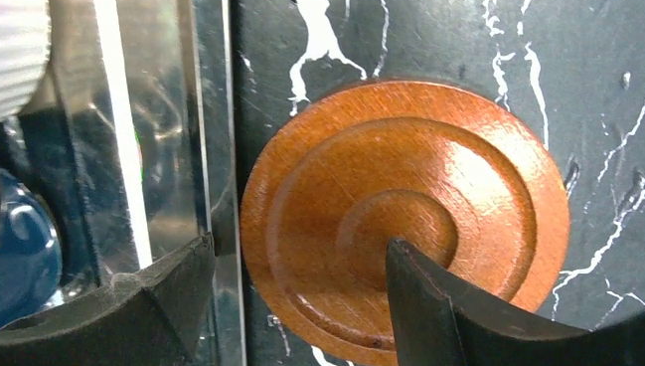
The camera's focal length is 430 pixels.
(1) Does the camera see the surface at (411,205) from a shorter distance than the surface at (247,285)?
Solution: yep
(2) For this image, determine the depth of the surface at (8,113).
Solution: The surface at (8,113) sits about 14.0 cm away.
(3) Please verify whether the lens is less than 30 cm from the surface at (468,151).
Solution: yep
(4) What's the depth to the surface at (405,76)?
Solution: It's about 13.6 cm away.
(5) How far into the scene is the surface at (234,125), counting from the camera?
Solution: About 13.9 cm from the camera.
(6) So how far away from us is the surface at (378,157) in this picture?
Solution: Roughly 13.8 cm.
